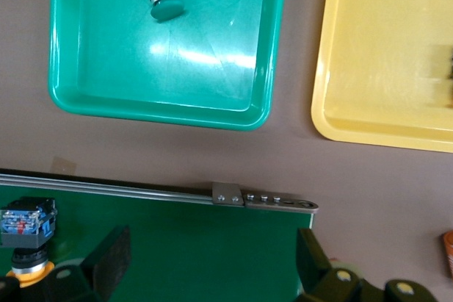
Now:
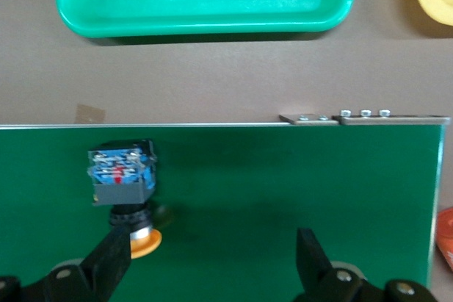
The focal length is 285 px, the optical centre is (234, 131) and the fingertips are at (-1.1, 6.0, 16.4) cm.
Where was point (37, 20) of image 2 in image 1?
[29, 89]
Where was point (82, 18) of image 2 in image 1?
[67, 97]
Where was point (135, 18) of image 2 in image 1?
[109, 99]
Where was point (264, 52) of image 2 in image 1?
[204, 135]
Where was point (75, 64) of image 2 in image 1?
[56, 126]
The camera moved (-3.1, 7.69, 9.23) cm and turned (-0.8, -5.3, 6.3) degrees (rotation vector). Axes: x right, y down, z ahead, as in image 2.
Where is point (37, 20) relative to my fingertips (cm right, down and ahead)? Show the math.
In image 1: (29, 89)
Lens distortion: small
Corrected for the turn = (29, 89) rotated by (0.8, 5.3, -6.3) degrees = (63, 108)
Parallax in y = 108 - 20 = 88 px
Pixels from centre = 108 - 131 = -23 px
Depth = (focal length * move down - pixels from centre * move ahead) / parallax = (285 * 7.69 - (-23) * 9.23) / 88 = (2191.65 - (-212.29)) / 88 = 2403.94 / 88 = 27.3 cm
Right of the camera: about -19.2 cm
Down from the camera: about -10.7 cm
Offset = (right, down, depth) - fingertips = (-19.2, -10.7, 27.3) - (-1.1, 6.0, 16.4) = (-18.1, -16.7, 10.9) cm
Between the fingers? no
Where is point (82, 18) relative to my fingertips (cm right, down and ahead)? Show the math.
In image 1: (67, 97)
Lens distortion: small
Corrected for the turn = (67, 97) rotated by (0.8, 5.3, -6.3) degrees = (98, 111)
Parallax in y = 111 - 18 = 93 px
Pixels from centre = 111 - 131 = -20 px
Depth = (focal length * move down - pixels from centre * move ahead) / parallax = (285 * 7.69 - (-20) * 9.23) / 93 = (2191.65 - (-184.6)) / 93 = 2376.25 / 93 = 25.6 cm
Right of the camera: about -13.8 cm
Down from the camera: about -10.2 cm
Offset = (right, down, depth) - fingertips = (-13.8, -10.2, 25.6) - (-1.1, 6.0, 16.4) = (-12.7, -16.2, 9.2) cm
Between the fingers? no
